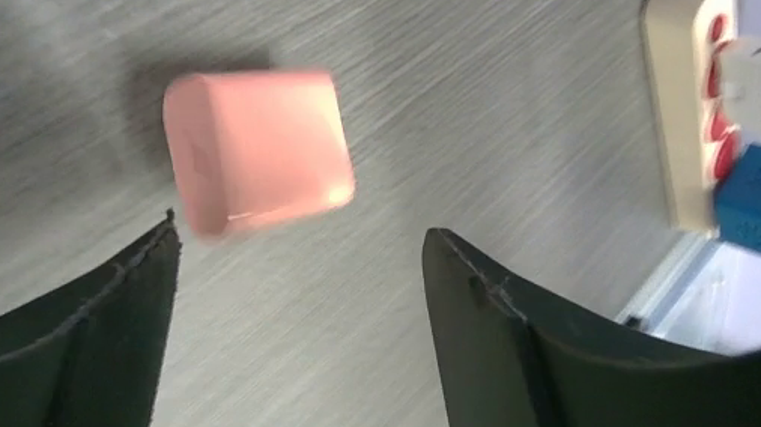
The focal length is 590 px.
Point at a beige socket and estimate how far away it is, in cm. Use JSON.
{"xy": [679, 51], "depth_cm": 33.5}
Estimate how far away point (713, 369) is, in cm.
4.5
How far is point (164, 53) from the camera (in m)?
0.16
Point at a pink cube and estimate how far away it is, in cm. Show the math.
Pixel: (257, 154)
Opposite edges: (172, 162), (342, 127)
Size in the image = sqrt((342 - 172)^2 + (162 - 127)^2) = 174 px
Real size ≈ 4.9 cm
Depth = focal length * real size / size in the image = 590 * 4.9 / 174 = 16.6 cm
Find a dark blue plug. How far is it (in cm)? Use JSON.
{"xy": [758, 205], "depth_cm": 40.3}
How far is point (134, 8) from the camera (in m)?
0.15
